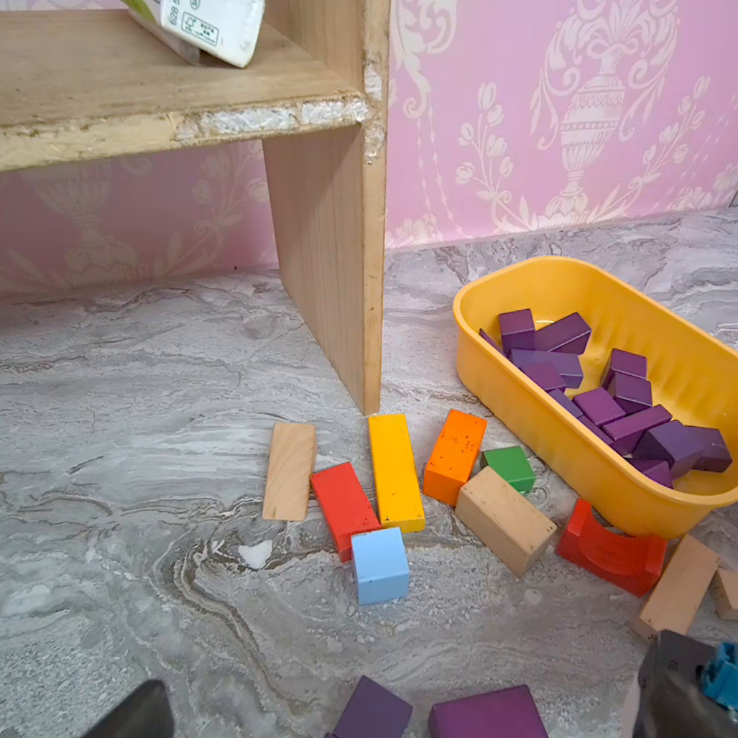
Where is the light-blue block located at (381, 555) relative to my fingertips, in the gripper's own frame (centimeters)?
The fingertips will meet the light-blue block located at (381, 555) after a gripper-frame move of 1.8 centimeters to the left, 10.5 centimeters down and 15.8 centimeters forward.
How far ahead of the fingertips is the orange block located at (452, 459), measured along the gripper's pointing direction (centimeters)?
Still 22.4 centimeters.
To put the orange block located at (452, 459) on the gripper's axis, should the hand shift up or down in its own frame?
To aim directly at the orange block located at (452, 459), the end effector must shift, in its own frame, down.
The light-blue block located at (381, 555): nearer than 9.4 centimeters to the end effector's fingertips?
no
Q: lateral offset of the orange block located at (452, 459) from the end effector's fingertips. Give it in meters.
Looks like 0.028 meters to the right.
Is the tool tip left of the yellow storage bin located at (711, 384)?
yes
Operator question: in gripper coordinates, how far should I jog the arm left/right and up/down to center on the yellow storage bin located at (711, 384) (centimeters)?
The gripper should go 24.1 centimeters to the right and 6.2 centimeters down.
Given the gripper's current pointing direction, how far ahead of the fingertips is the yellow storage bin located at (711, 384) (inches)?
Roughly 11.7 inches.
